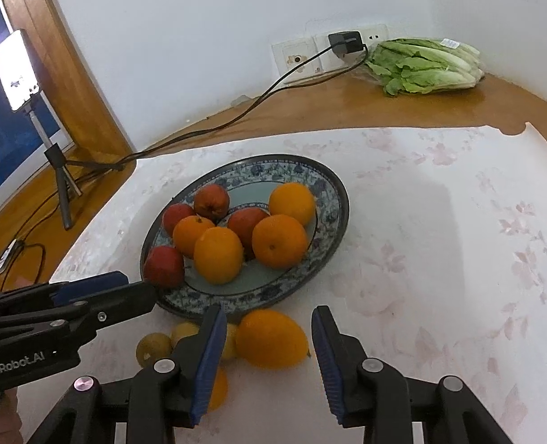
[INFO] the spot at pixel (167,187) camera distance: 33.1 cm
[INFO] distance from the spot at pixel (276,61) to the spot at pixel (108,94): 32.9 cm
[INFO] the spot at pixel (291,413) depth from viewpoint: 12.0 cm
